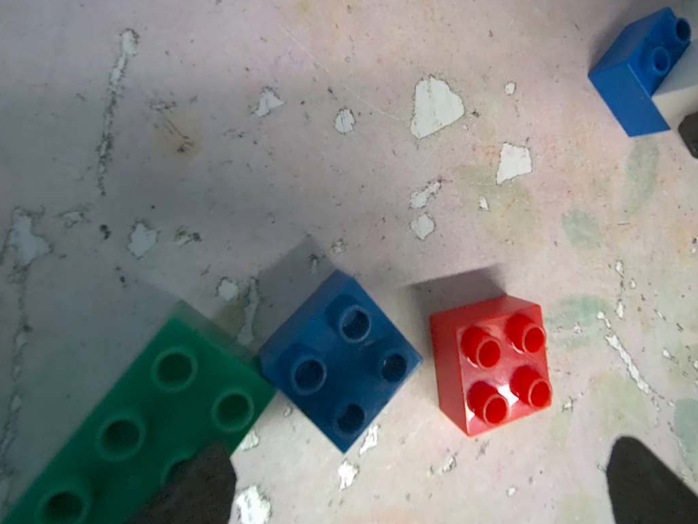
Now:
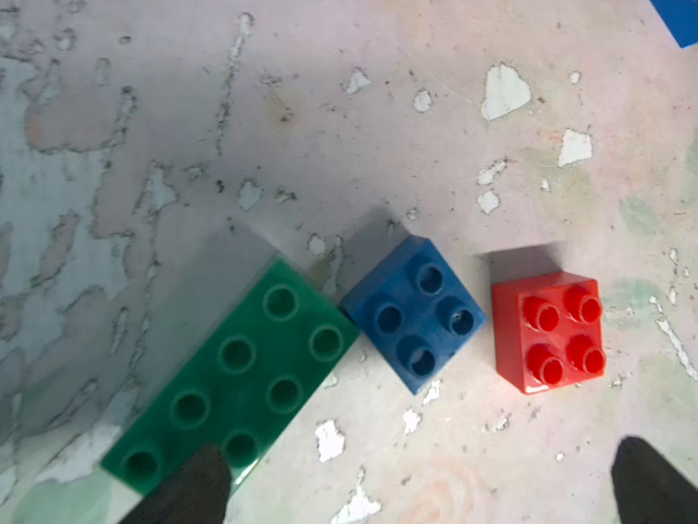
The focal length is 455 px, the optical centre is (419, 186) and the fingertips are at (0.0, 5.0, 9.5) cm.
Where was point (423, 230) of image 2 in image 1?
[351, 262]
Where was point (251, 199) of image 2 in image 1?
[145, 243]
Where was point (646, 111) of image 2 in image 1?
[585, 120]
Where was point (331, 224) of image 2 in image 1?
[244, 265]
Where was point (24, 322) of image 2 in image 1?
out of view
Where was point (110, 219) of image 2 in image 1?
out of view
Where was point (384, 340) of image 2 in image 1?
[303, 397]
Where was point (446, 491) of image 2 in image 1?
out of view
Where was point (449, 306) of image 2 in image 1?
[377, 352]
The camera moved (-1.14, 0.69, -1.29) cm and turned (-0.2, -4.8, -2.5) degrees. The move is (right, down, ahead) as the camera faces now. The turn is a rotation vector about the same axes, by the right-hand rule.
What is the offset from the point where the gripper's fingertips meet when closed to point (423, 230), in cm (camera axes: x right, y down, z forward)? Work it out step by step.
Match in image 1: (351, 262)
Lens distortion: small
Without the rotation = (351, 262) rotated by (0.2, 4.8, 2.5) degrees = (386, 257)
Disparity in x = 386 - 423 = -37 px
Pixels from centre = 386 - 419 = -33 px
Depth = (focal length × move right - pixels from centre × move ahead) / disparity = (455 × (-1.14) - (-33) × (-1.29)) / (-37) = (-518.7 - 42.57) / (-37) = -561.27 / (-37) = 15.2 cm
Right of the camera ≈ 0.1 cm
Down from the camera ≈ 1.3 cm
From the fingertips = (right, down, depth) - fingertips = (0.1, 1.3, 15.2) - (0.0, 5.0, 9.5) = (0.1, -3.7, 5.7) cm
Between the fingers? no
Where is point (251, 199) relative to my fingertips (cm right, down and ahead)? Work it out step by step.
Match in image 1: (145, 243)
Lens distortion: small
Without the rotation = (145, 243) rotated by (0.2, 4.8, 2.5) degrees = (193, 228)
Disparity in x = 193 - 251 = -58 px
Pixels from centre = 193 - 419 = -226 px
Depth = (focal length × move right - pixels from centre × move ahead) / disparity = (455 × (-1.14) - (-226) × (-1.29)) / (-58) = (-518.7 - 291.54) / (-58) = -810.24 / (-58) = 14.0 cm
Right of the camera = (x - centre x) × depth / focal length = (251 - 419) × 14.0 / 455 = -5.2 cm
Down from the camera = (y - centre y) × depth / focal length = (199 - 186) × 14.0 / 455 = 0.4 cm
From the fingertips = (right, down, depth) - fingertips = (-5.2, 0.4, 14.0) - (0.0, 5.0, 9.5) = (-5.2, -4.6, 4.5) cm
Between the fingers? no
